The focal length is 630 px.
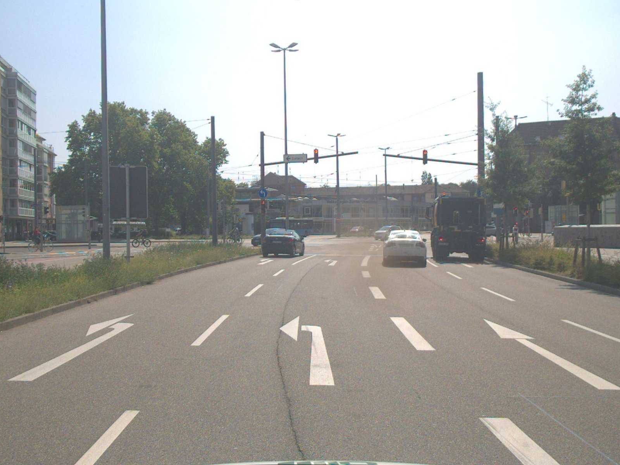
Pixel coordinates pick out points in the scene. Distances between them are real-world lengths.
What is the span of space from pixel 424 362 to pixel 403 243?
18698 millimetres

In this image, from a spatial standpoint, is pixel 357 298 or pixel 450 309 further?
pixel 357 298

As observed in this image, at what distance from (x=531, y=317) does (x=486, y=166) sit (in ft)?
73.3

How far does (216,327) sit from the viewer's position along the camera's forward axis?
9.73m

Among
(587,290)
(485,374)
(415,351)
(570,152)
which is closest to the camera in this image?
(485,374)

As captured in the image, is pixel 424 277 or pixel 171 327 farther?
pixel 424 277

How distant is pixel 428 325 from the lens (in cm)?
1029

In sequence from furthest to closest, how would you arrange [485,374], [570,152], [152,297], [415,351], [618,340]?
[570,152]
[152,297]
[618,340]
[415,351]
[485,374]

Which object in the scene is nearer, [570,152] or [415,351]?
[415,351]

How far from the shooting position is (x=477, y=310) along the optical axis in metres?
12.1

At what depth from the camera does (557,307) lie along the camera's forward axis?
12.8 m

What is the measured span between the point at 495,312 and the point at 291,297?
451 cm

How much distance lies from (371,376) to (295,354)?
1370mm

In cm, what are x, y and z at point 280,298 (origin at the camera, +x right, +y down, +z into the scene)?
(-65, 139, 1369)

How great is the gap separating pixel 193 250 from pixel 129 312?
1727cm

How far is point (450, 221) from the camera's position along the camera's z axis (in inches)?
1226

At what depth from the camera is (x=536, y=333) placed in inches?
380

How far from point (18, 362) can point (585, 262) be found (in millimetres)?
17437

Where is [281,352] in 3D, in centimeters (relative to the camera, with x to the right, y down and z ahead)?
(-37, 144, 788)

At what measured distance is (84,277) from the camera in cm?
1326

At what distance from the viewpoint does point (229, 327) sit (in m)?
9.68

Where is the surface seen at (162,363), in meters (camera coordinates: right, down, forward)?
(-1.67, 1.41, 7.05)

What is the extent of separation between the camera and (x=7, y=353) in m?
7.46
